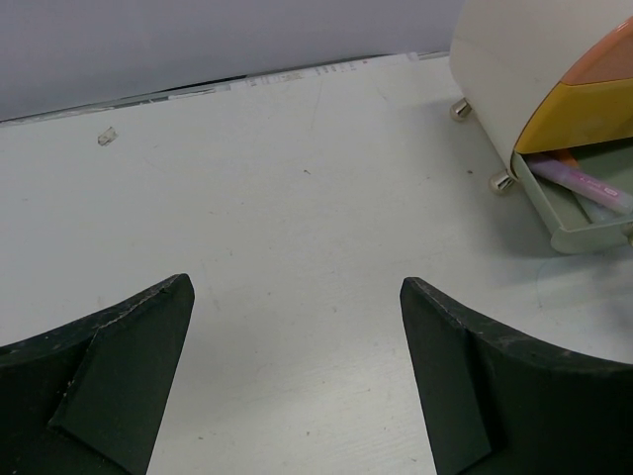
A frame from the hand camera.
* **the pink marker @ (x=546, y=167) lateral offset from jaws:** Right 27.1 centimeters.
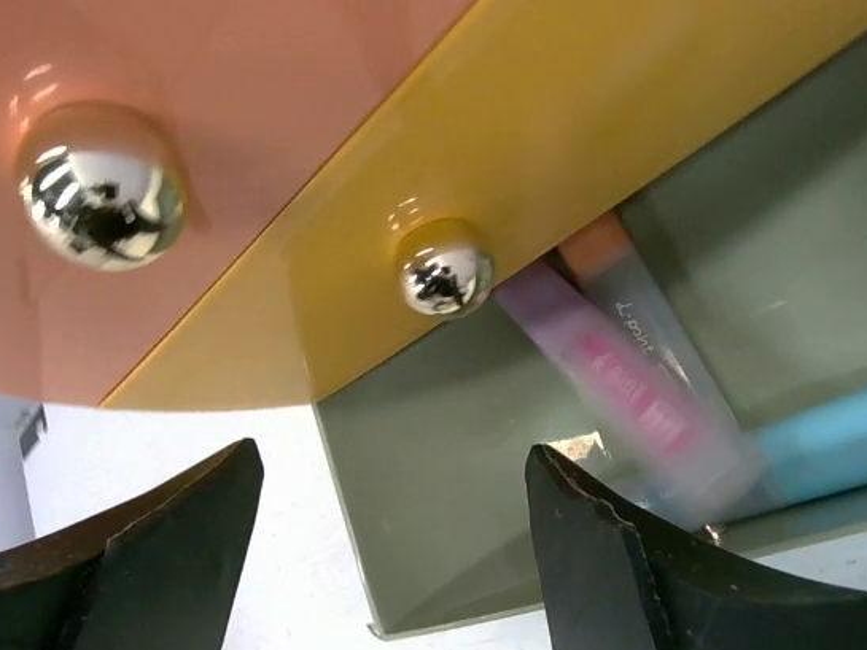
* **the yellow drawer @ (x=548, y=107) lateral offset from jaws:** Right 2.9 centimeters.
